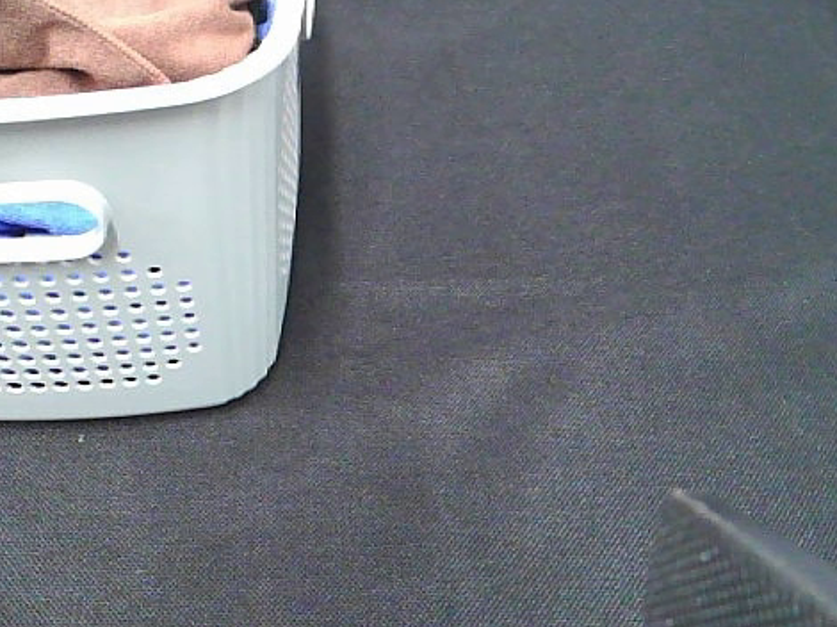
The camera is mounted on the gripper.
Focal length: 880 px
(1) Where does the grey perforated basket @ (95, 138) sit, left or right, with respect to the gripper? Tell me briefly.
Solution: Left, I think.
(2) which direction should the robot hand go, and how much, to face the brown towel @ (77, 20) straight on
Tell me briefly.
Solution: Shift it 104 mm left and 60 mm up.
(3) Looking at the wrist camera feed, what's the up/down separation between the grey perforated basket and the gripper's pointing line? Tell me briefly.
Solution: A correction of 30 mm up.
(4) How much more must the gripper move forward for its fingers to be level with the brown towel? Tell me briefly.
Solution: 354 mm or so.
